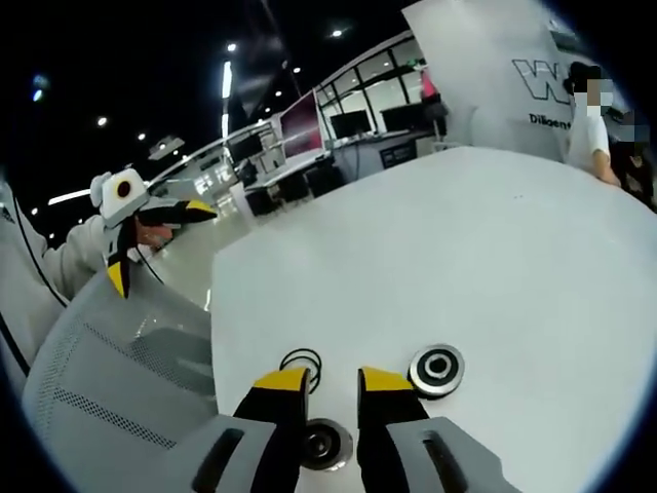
Pixel (354,302) is at a depth of 23.9cm.
As for pixel (428,321) and pixel (189,168), the farther away is pixel (189,168).
From where the picture was taken, pixel (502,204) is about 30.5cm away.
Between pixel (495,189) and pixel (283,193), the one that comes first in depth is pixel (495,189).
